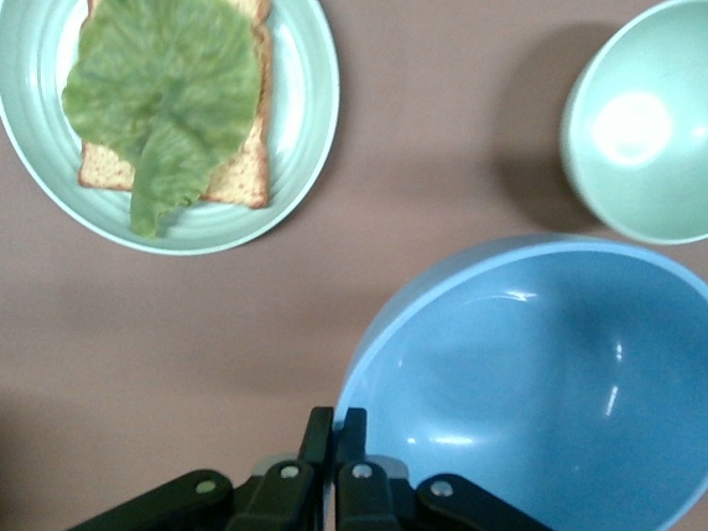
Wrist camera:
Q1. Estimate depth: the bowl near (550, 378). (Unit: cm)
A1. 19.1 cm

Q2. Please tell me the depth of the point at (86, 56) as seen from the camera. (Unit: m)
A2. 0.279 m

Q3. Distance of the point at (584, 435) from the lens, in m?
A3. 0.185 m

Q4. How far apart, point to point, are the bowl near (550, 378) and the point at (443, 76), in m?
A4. 0.206 m

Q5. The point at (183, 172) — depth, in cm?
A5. 28.3 cm

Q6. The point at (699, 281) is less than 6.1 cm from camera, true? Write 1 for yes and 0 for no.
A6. 0

